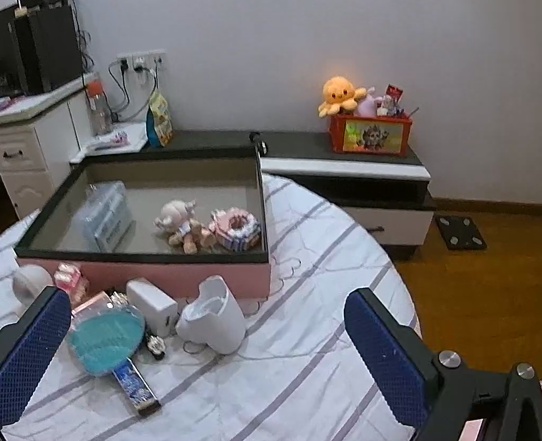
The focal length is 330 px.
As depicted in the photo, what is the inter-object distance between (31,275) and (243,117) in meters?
1.32

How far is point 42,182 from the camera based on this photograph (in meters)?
1.07

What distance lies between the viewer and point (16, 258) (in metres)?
0.29

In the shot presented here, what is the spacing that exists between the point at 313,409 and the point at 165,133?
1.34 m

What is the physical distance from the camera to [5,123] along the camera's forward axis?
35.74 inches

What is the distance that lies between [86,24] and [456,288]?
6.785ft

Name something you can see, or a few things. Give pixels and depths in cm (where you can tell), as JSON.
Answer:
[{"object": "clear case", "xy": [106, 219]}, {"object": "plush pig", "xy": [177, 219], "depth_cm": 37.5}, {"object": "orange plush", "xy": [342, 94], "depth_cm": 121.6}, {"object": "pink round toy", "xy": [237, 227], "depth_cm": 39.1}, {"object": "white charger", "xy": [152, 305], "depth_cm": 27.3}, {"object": "round striped table", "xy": [265, 408], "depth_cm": 23.4}]

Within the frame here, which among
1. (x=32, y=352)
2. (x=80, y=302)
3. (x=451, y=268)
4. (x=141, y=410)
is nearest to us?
(x=32, y=352)

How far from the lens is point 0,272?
314 mm

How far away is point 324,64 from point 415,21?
48.9 cm

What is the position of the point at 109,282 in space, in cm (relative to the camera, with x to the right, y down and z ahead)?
(-16.6, 6.8, 31.0)

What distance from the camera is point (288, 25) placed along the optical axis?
1209mm

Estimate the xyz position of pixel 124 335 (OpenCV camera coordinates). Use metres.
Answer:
(-0.124, 0.104, 0.256)

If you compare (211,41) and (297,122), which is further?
(297,122)

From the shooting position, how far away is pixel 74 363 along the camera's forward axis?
24.4 cm

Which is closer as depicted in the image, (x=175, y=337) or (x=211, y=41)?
(x=175, y=337)

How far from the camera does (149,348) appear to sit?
262mm

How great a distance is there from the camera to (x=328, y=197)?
1266mm
